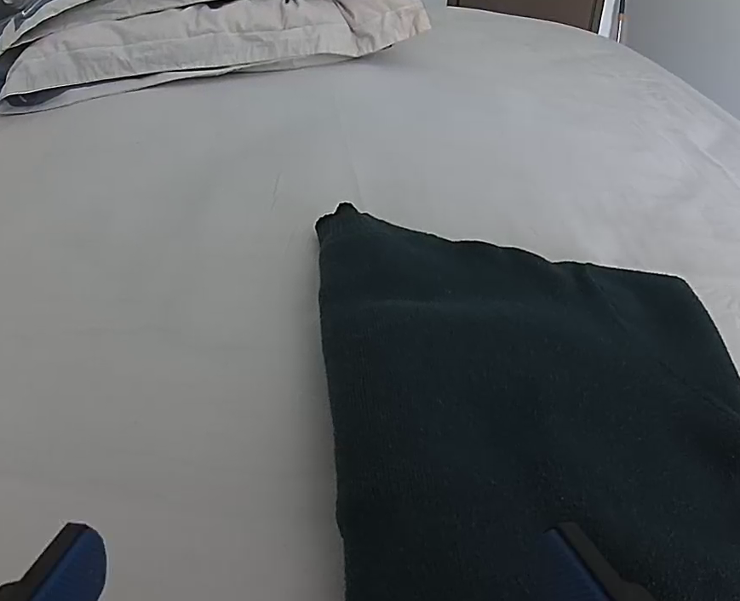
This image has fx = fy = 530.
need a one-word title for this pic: Laundry
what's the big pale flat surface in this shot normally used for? Sleeping or resting on
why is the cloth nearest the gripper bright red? It isn't red, it's very dark.
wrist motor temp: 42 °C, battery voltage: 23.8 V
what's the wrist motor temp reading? The wrist motor temp is 42 °C.
Camera-to-point at (x=173, y=360) range in inches? Roughly 11.6 in from the viewpoint.
Give me the range from the camera to the dark green garment at (x=523, y=440). (Unit: inches) 9.2 in, roughly.
